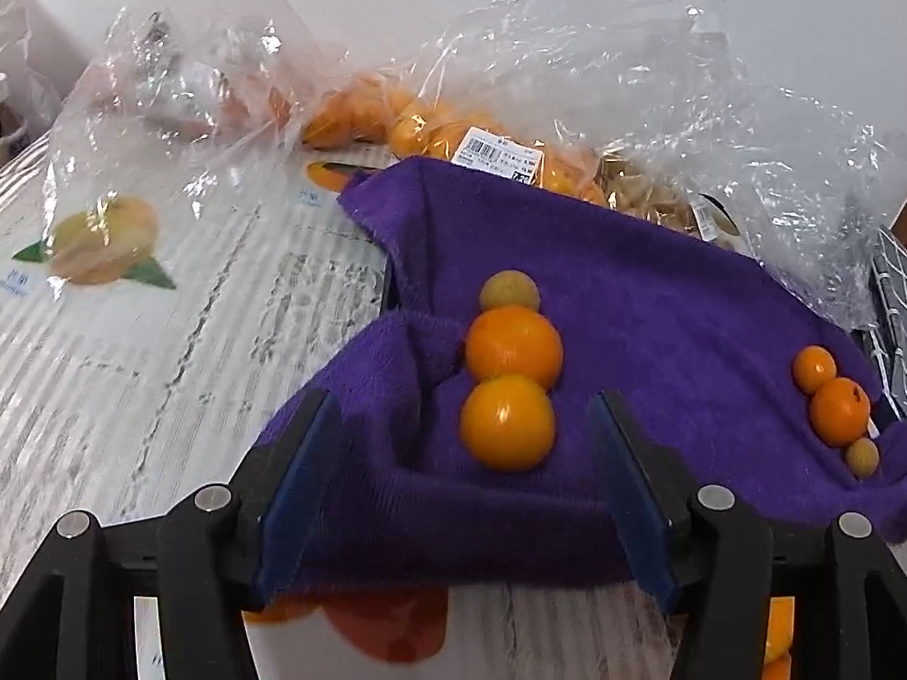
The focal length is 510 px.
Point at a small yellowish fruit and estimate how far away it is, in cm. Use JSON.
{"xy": [510, 291], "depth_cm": 22.7}
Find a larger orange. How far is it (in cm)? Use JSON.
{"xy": [507, 423], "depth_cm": 16.0}
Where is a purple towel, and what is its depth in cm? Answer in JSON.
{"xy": [637, 291], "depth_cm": 30.7}
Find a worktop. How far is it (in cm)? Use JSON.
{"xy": [62, 373], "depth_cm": 14.0}
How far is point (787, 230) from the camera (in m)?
0.355
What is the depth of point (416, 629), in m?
0.120
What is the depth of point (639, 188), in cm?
37.2
